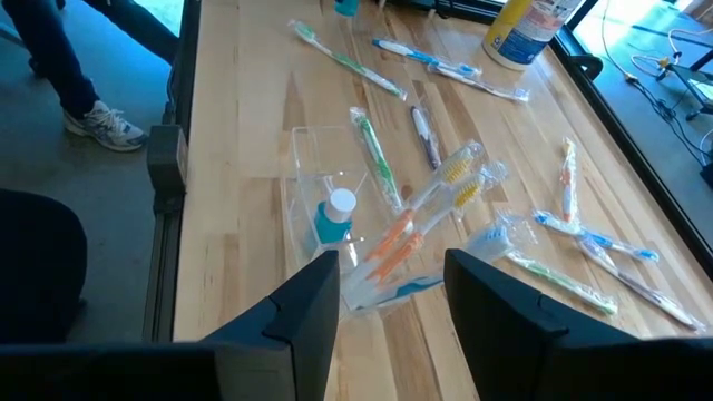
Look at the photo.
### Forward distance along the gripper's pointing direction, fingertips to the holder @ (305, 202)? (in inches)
10.8

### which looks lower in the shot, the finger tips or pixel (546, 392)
pixel (546, 392)

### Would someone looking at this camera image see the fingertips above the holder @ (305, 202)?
no

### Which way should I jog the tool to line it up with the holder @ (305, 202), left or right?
left

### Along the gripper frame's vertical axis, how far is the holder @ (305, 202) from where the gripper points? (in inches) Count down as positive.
3.4

